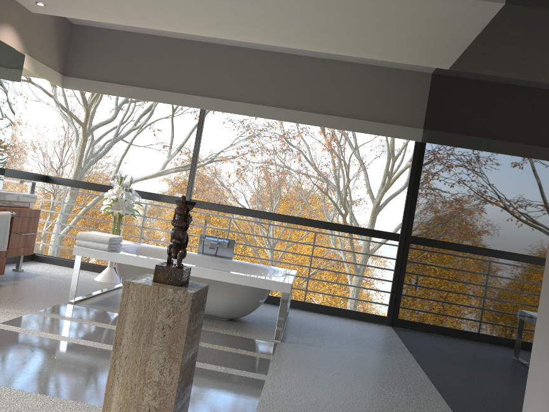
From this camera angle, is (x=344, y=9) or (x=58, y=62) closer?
(x=344, y=9)

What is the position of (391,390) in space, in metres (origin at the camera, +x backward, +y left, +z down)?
(-3.87, -0.81, 1.27)

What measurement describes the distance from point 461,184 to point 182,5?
9.48 ft

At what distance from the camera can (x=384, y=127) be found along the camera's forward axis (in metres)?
6.59

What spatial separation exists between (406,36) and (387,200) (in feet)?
50.1

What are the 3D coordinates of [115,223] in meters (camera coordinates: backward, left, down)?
(-6.31, 1.81, 0.20)

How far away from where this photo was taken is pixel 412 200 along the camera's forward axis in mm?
6497

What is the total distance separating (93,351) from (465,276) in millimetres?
2517

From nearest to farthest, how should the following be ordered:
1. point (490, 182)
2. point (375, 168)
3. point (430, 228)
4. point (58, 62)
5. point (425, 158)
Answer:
point (490, 182) → point (430, 228) → point (425, 158) → point (58, 62) → point (375, 168)

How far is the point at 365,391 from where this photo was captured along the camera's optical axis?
3.73 m

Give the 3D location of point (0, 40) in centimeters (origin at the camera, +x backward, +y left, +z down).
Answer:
(-546, 270, -163)

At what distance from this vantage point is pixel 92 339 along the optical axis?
152 inches

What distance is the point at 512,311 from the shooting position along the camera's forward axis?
113 inches

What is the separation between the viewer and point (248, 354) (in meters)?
4.16

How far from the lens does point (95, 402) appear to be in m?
2.75

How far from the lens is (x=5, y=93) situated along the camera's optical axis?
5683 millimetres

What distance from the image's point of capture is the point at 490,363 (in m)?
3.08

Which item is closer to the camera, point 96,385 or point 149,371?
point 149,371

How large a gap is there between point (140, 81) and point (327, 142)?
31.9ft

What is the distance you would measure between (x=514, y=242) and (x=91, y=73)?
5.57 meters

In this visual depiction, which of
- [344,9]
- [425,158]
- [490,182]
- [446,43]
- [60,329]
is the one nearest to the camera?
[490,182]

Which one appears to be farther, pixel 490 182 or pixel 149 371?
pixel 490 182

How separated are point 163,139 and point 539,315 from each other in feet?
23.4
